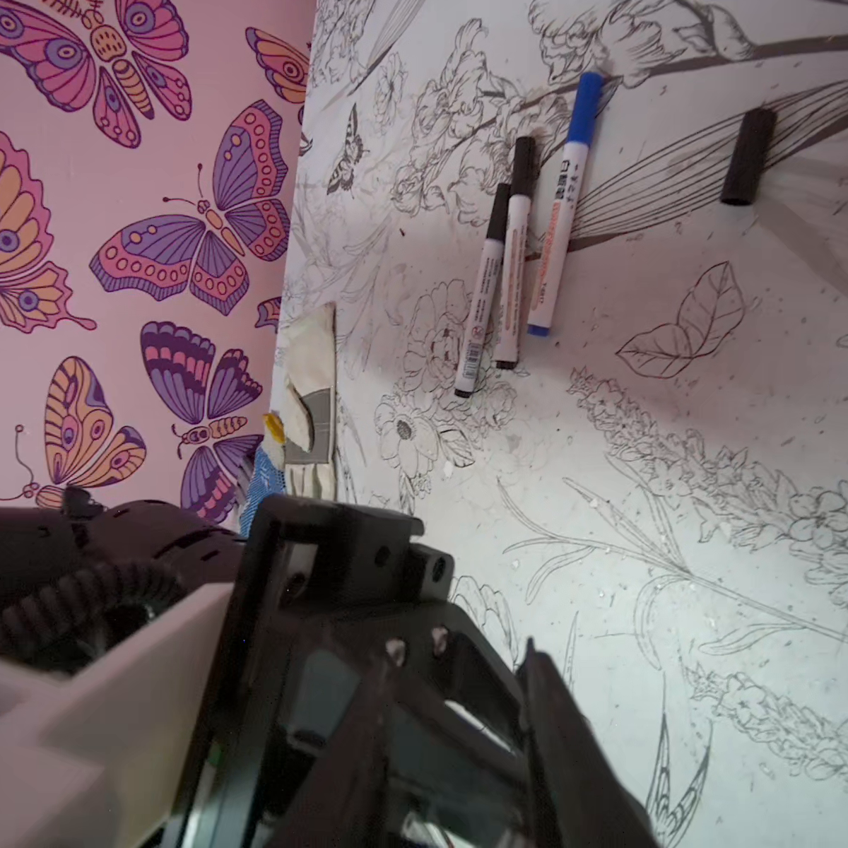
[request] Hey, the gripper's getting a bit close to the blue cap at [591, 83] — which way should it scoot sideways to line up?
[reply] Right
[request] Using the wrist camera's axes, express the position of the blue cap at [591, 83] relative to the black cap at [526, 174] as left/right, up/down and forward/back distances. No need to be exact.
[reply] Right 31 millimetres, up 30 millimetres, back 38 millimetres
